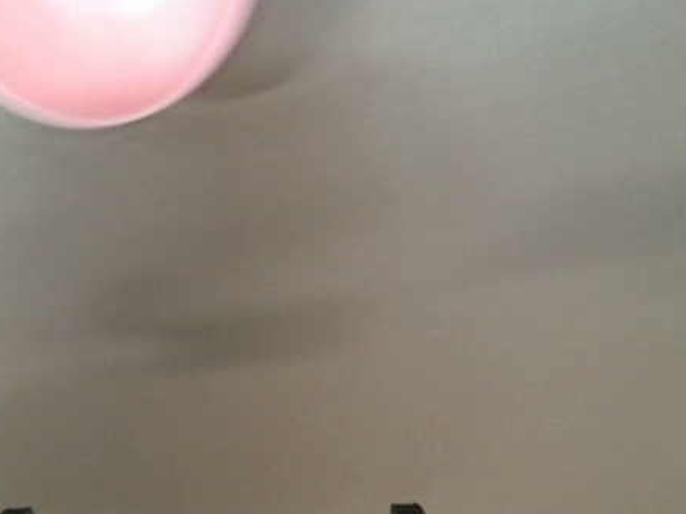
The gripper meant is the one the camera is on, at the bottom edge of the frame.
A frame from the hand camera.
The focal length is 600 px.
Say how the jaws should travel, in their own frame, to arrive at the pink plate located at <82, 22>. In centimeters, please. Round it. left: 7, then up: 17, then forward: 13
